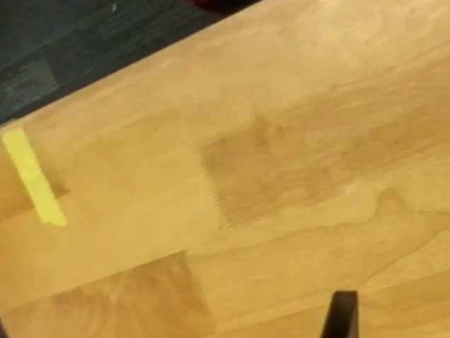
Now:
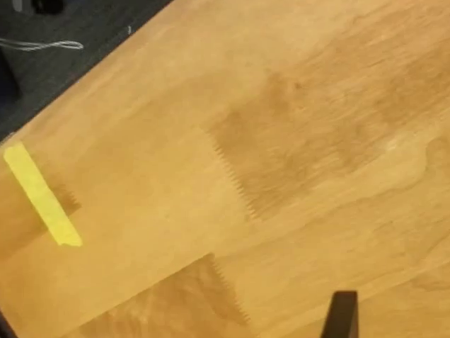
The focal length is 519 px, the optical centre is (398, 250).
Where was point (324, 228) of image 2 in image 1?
[286, 245]
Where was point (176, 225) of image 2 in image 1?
[156, 223]
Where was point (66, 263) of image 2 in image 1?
[48, 239]
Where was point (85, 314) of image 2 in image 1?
[58, 287]
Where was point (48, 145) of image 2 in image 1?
[47, 136]
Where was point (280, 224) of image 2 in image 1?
[249, 237]
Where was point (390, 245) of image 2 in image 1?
[339, 267]
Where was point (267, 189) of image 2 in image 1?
[242, 206]
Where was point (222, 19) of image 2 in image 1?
[223, 62]
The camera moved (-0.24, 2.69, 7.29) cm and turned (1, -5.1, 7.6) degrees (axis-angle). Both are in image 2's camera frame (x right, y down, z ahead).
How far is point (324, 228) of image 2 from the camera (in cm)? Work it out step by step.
In image 1: (286, 245)
Lens distortion: small
Without the rotation = (286, 245) rotated by (-1, 5.1, -7.6) degrees = (334, 266)
Shift in y = 266 − 228 = 38 px
Pixels from centre = 266 − 250 = 16 px
Depth = (focal length × move down − pixels from centre × move ahead) / shift = (519 × 2.69 − 16 × 7.29) / 38 = (1396.11 − 116.64) / 38 = 1279.47 / 38 = 33.7 cm
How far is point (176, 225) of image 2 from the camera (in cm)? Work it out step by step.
In image 1: (156, 223)
Lens distortion: small
Without the rotation = (156, 223) rotated by (-1, 5.1, -7.6) degrees = (209, 261)
Shift in y = 261 − 225 = 36 px
Pixels from centre = 261 − 250 = 11 px
Depth = (focal length × move down − pixels from centre × move ahead) / shift = (519 × 2.69 − 11 × 7.29) / 36 = (1396.11 − 80.19) / 36 = 1315.92 / 36 = 36.6 cm
